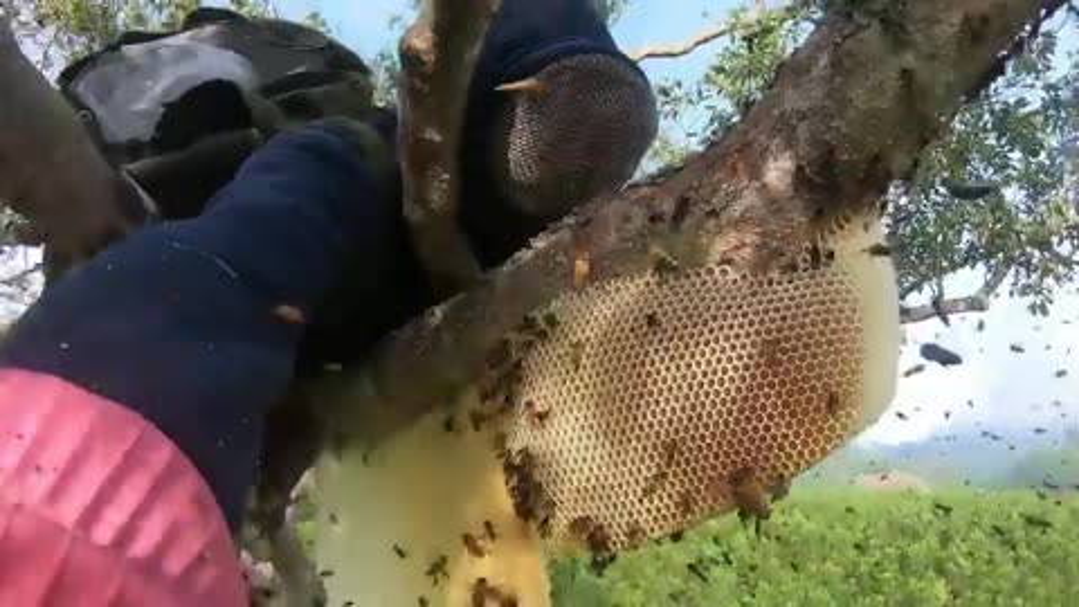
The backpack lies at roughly 2.89 metres from the camera.
